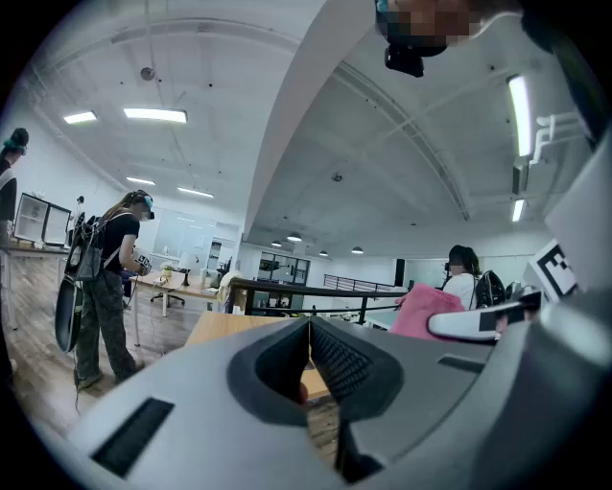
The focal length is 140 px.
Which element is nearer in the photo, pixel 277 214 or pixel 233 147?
pixel 233 147

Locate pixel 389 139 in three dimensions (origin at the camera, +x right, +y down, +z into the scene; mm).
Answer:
(1476, -1863, 1986)

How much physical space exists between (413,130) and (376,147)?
75.5cm

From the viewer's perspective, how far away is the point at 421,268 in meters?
5.09

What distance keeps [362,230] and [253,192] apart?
197.91 inches

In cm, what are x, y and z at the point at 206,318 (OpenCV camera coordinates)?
(-64.3, 48.0, 76.7)

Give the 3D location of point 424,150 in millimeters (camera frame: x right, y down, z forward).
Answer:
(2084, -1676, 1829)

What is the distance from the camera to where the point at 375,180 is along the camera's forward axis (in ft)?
10.24

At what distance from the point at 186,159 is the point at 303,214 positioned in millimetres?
4256

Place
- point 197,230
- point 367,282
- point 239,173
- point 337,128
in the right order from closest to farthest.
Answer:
point 337,128
point 239,173
point 197,230
point 367,282

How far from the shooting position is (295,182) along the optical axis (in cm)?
371.6

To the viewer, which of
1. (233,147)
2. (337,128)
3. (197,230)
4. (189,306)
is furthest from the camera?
(197,230)

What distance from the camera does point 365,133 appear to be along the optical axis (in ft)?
6.68

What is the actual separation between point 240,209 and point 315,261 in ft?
13.12

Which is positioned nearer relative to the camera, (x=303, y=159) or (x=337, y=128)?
(x=337, y=128)

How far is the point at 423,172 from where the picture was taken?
243.5 centimetres

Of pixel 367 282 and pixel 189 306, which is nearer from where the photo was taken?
pixel 189 306

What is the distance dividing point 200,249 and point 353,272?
650.0 cm

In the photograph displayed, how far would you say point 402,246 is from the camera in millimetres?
4903

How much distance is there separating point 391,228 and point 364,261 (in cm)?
210.0

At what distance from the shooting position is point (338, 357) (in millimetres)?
69

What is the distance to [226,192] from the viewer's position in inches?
186.52

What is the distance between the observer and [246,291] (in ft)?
3.76
